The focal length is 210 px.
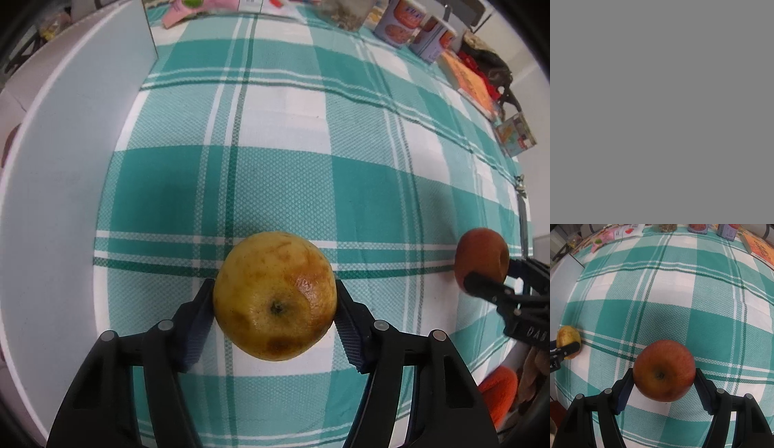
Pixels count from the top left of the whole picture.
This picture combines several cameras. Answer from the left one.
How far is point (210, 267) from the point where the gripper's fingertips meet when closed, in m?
0.04

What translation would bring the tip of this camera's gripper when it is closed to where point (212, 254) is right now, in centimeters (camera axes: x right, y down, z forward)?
(-4.0, -1.7, 0.8)

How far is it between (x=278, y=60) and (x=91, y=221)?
0.779 feet

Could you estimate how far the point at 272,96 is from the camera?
16.9 centimetres

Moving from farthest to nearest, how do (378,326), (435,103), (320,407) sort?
(435,103)
(320,407)
(378,326)

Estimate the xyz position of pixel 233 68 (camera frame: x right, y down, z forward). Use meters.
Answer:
(-0.040, -0.165, 0.171)

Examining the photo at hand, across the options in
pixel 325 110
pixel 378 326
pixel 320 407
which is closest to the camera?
pixel 378 326

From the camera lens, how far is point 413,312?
0.15 m

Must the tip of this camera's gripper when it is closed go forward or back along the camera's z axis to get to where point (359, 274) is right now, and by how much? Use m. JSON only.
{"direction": "forward", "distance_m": 0.019}

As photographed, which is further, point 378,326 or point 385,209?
point 385,209

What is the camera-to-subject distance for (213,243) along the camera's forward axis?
14.0 centimetres

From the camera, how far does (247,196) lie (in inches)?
5.87

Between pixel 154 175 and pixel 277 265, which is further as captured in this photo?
pixel 154 175

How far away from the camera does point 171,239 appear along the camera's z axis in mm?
136

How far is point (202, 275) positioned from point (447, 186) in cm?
27.1

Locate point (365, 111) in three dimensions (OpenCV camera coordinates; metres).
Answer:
(0.096, -0.122, 0.182)

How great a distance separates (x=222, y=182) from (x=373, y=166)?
12.9 centimetres

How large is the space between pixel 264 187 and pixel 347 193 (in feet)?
0.22

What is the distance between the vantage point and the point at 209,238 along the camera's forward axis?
0.460ft

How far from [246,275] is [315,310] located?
0.03 m

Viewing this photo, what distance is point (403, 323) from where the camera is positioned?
5.81 inches

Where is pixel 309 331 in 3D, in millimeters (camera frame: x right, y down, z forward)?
(16, 43, 81)

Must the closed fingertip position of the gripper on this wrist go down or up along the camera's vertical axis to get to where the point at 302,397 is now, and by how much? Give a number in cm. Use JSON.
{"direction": "down", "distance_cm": 9.7}

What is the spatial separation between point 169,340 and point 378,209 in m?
0.17

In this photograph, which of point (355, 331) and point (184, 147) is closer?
point (355, 331)

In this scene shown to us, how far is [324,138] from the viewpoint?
0.17m

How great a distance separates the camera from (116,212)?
13.3 cm
